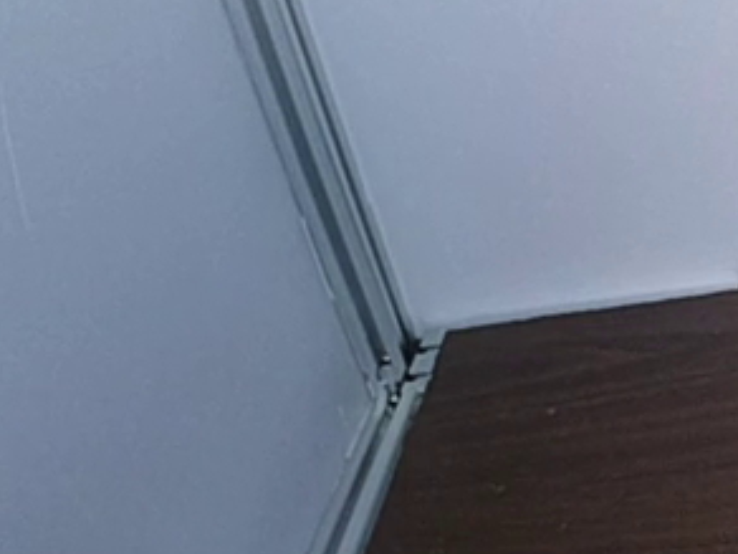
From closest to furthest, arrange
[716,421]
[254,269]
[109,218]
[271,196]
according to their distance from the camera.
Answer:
[109,218] < [716,421] < [254,269] < [271,196]

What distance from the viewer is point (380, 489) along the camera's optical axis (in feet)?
1.270

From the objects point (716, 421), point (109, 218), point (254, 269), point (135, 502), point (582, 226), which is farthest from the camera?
point (582, 226)

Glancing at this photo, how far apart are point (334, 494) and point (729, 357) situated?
0.678 ft

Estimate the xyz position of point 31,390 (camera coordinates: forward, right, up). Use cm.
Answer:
(26.3, -11.1, -3.5)

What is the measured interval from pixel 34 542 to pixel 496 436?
22.3 cm

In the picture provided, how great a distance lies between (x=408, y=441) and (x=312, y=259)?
0.119m

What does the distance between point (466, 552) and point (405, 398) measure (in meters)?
0.134

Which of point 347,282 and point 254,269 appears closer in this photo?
point 254,269

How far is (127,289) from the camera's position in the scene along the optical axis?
0.320 metres

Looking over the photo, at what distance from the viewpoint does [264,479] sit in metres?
0.375

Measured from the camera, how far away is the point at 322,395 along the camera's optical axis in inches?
17.61

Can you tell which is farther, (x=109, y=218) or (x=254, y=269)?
(x=254, y=269)

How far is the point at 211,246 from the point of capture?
38.0 cm

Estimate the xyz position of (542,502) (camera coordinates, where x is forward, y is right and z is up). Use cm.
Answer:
(33.9, 7.1, -9.3)

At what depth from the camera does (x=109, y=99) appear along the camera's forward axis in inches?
12.97

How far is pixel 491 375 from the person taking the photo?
1.452ft

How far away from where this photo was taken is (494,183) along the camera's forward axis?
1.569ft

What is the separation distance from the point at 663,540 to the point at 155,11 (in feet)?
1.021

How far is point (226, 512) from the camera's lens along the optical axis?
344 mm

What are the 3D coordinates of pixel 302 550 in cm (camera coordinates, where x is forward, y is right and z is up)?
(38.7, -3.4, -12.8)

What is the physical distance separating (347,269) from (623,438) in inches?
7.92

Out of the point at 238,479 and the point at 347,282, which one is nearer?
the point at 238,479
